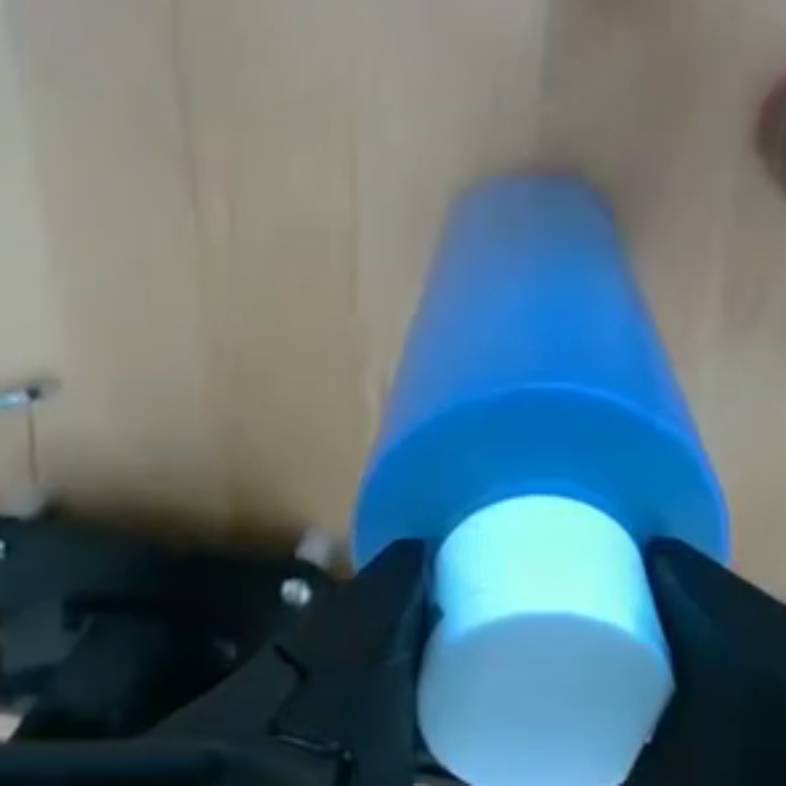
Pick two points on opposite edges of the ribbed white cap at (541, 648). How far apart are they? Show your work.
Actual size ≈ 2.4 cm
Endpoints: (433, 634), (668, 665)
Size in the image = √((668 - 433)² + (665 - 634)²) = 237 px
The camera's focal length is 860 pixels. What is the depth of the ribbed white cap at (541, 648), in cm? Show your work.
Depth = focal length × actual size / size in the image = 860 × 2.4 / 237 = 8.7 cm
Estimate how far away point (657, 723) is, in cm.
9.0
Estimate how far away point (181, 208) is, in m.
0.242
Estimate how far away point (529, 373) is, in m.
0.105
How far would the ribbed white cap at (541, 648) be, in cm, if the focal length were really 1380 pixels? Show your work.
Depth = focal length × actual size / size in the image = 1380 × 2.4 / 237 = 14.0 cm
